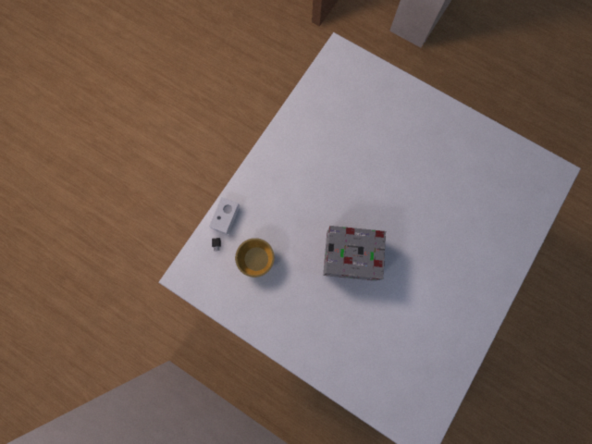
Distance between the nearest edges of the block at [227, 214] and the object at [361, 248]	21.6 cm
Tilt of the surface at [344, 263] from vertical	90°
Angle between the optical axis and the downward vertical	11°
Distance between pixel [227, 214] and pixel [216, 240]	6.6 cm
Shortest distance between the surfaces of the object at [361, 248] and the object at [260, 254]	11.2 cm
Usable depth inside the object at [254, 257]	3.7 cm
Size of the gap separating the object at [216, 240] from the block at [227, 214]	1.4 cm
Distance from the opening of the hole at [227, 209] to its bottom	0.8 cm
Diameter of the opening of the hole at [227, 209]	2.2 cm
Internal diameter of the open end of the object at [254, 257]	7.8 cm
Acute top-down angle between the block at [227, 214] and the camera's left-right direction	70°
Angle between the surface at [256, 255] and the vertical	90°
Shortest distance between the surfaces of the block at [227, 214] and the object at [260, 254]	4.8 cm
